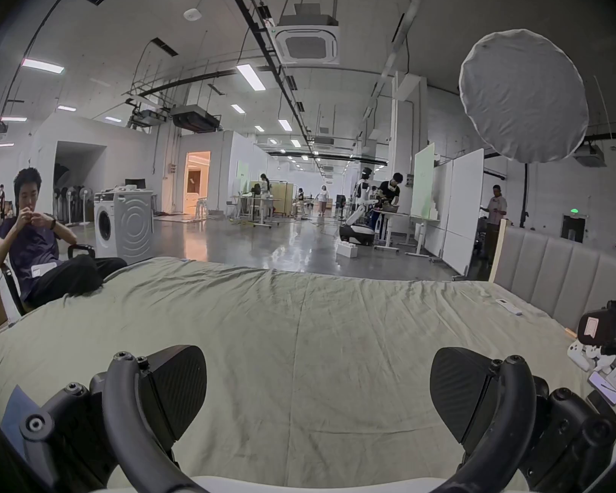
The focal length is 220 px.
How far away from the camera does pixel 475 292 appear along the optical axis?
0.838 metres

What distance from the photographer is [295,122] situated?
7016mm

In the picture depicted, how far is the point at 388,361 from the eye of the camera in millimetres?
443

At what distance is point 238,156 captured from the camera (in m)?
6.792

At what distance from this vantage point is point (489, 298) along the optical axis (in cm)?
76.2

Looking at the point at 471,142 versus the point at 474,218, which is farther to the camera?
the point at 471,142

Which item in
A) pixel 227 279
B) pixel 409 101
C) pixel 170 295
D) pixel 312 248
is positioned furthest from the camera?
pixel 409 101

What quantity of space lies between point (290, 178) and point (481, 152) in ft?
20.440

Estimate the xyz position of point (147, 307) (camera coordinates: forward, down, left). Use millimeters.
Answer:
(548, 194, 513)

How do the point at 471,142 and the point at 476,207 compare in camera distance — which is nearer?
the point at 476,207

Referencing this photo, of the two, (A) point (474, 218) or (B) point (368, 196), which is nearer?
(A) point (474, 218)

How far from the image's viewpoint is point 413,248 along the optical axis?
4.271 meters

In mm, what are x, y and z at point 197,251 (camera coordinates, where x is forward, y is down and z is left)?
(3070, 83, 1714)

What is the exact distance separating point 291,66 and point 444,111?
4973 mm

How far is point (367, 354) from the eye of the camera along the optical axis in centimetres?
47.4

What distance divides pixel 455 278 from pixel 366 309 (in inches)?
95.23

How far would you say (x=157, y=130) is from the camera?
548.0cm

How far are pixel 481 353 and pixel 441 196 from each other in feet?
12.353

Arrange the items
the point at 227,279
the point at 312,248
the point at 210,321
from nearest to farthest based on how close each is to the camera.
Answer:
the point at 210,321 → the point at 227,279 → the point at 312,248

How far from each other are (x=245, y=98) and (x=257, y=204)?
3802 mm

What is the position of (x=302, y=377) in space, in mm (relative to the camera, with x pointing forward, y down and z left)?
(393, 269, 15)

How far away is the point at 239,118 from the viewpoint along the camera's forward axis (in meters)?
6.772

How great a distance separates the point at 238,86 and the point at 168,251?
575.0 centimetres
